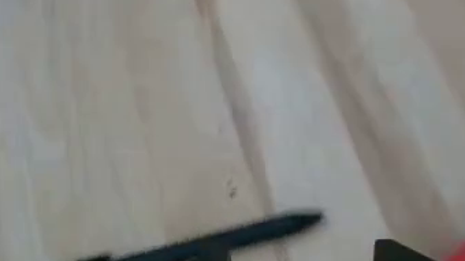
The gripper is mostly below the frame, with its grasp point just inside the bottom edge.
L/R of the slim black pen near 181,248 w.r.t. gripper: Left
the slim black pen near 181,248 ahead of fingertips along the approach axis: 0.079 metres
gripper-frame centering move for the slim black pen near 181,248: Left by 0.045 metres, down by 0.042 metres
